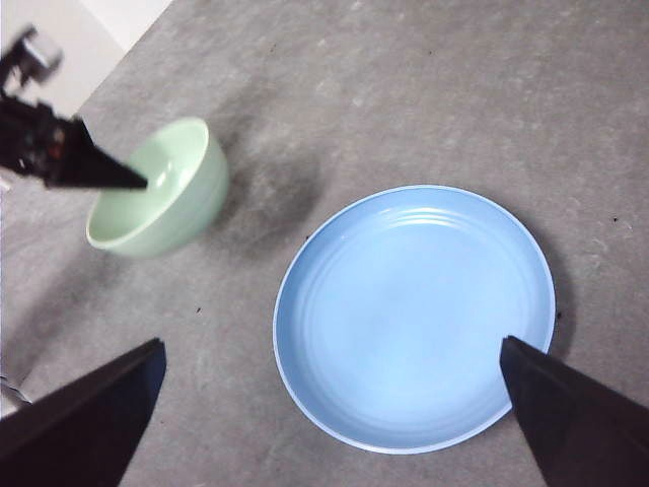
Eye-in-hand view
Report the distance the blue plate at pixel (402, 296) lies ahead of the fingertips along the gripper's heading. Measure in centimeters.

20.2 cm

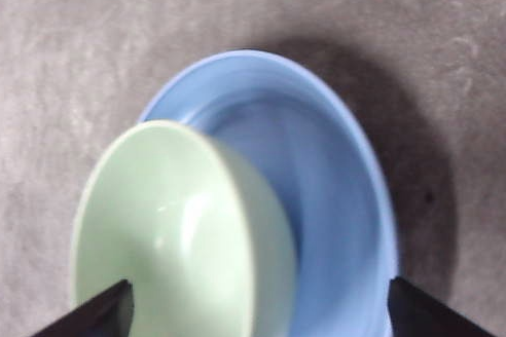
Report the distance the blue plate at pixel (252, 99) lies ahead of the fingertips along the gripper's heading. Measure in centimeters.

13.2 cm

